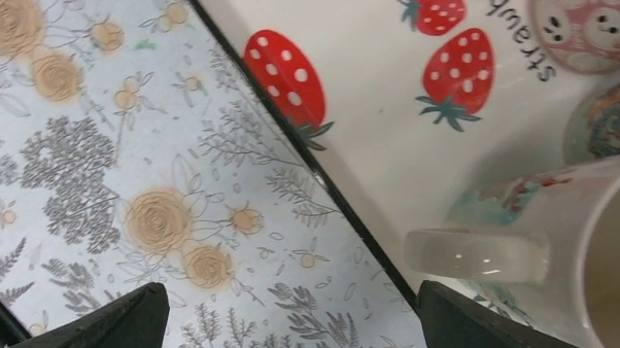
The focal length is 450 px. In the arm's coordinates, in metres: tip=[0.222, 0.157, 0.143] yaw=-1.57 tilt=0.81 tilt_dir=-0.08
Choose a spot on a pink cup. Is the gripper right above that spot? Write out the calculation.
Pink cup: at (607, 25)
Where the gripper would land: (277, 250)
Gap right in the image ~ 0.173 m
Gap up in the image ~ 0.124 m
Image right, in the arm's axes = (cos(yaw), sin(yaw)) = (cos(-1.57), sin(-1.57)) = (0.001, -1.000)
Image up, in the arm's axes = (-sin(yaw), cos(yaw)) = (1.000, 0.001)
Move = gap right * image right + gap up * image up = 0.173 * (0.001, -1.000) + 0.124 * (1.000, 0.001) = (0.124, -0.173) m
Goal = tip + move = (0.222, 0.157) + (0.124, -0.173) = (0.346, -0.016) m
Length of the move = sqrt(0.124**2 + (-0.173)**2) = 0.213 m
Lined up (within 0.02 m)? 0.213 >= 0.02, so no
